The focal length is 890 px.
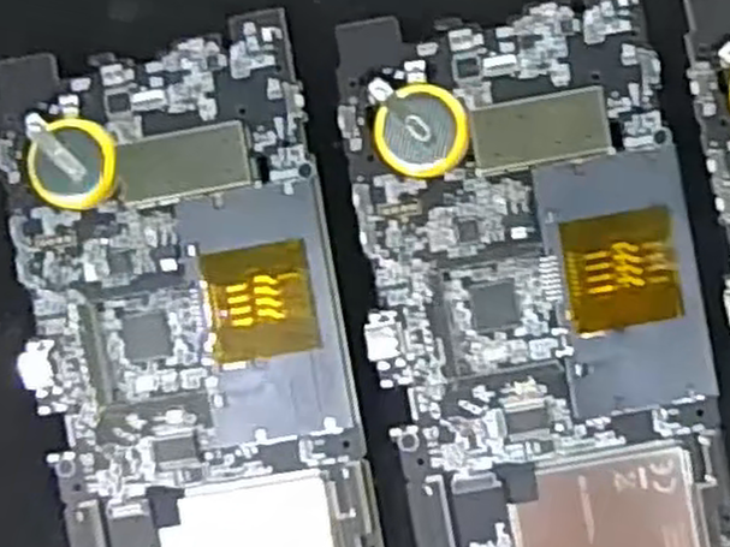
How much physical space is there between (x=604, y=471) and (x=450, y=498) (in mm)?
36

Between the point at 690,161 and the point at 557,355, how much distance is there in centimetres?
5.3

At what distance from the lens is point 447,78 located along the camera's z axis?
20.4 cm

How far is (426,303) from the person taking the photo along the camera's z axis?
0.672 feet

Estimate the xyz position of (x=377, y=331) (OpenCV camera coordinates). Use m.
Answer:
(0.004, 0.013, 0.207)

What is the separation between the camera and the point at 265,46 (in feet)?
0.70

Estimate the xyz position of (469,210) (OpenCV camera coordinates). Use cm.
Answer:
(2.4, -1.4, 20.3)

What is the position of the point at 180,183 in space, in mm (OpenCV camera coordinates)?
(-40, -20, 217)

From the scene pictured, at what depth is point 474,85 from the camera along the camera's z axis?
203 millimetres

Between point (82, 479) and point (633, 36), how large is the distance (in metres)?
0.16

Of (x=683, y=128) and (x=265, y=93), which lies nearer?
(x=683, y=128)

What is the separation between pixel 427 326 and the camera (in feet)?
0.67

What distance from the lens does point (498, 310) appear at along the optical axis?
201 mm

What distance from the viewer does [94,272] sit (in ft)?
0.74

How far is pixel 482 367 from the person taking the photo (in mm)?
201

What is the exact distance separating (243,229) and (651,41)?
0.10 m

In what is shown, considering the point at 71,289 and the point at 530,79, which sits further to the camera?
the point at 71,289

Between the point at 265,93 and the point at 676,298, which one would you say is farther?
the point at 265,93

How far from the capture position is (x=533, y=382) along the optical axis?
0.20m

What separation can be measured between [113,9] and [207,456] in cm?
10.8

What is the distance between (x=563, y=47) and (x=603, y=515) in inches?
4.18
